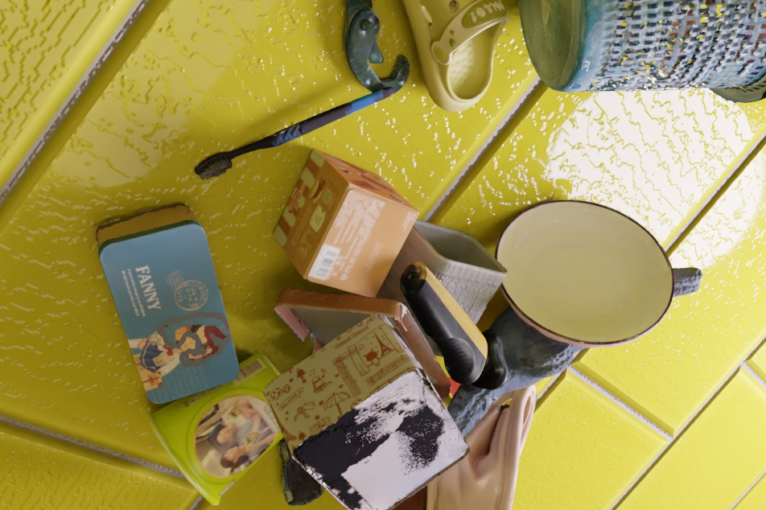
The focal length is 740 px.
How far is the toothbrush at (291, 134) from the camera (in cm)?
64.6
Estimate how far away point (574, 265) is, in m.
0.77
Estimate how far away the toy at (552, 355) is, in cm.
83.9
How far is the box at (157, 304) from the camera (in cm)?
64.8
